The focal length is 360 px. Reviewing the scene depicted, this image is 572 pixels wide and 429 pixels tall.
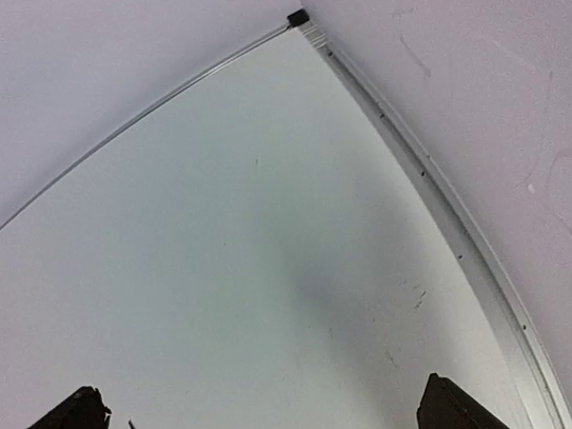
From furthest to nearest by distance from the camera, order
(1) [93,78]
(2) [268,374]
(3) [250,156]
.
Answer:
(1) [93,78], (3) [250,156], (2) [268,374]

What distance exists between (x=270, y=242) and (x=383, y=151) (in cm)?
15.7

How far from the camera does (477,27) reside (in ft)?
0.601

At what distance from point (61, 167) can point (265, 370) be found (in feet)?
1.692

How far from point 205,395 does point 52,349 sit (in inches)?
10.43

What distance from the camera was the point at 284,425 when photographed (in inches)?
11.71

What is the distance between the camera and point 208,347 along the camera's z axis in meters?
0.351

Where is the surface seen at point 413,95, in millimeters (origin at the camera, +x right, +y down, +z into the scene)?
(126, -117, 329)

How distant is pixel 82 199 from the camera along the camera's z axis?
508 millimetres

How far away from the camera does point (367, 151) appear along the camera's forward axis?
386 millimetres

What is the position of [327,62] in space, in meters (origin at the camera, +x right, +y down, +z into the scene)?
(0.057, -0.202, 0.455)

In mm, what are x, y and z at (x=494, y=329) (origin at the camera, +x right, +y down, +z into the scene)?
(187, 99, 275)

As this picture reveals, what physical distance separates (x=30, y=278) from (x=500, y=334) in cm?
64.8

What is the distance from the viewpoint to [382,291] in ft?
1.058

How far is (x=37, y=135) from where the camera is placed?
0.494 metres

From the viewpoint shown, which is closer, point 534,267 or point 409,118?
point 534,267

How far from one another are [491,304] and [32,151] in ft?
2.252

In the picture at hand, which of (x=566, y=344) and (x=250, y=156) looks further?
(x=250, y=156)

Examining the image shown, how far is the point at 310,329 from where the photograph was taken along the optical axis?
329 millimetres

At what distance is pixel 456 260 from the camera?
1.020 ft

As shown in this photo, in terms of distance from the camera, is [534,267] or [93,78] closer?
[534,267]

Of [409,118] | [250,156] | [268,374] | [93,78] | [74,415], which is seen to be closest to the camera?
[74,415]

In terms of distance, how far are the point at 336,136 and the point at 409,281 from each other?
0.598 ft
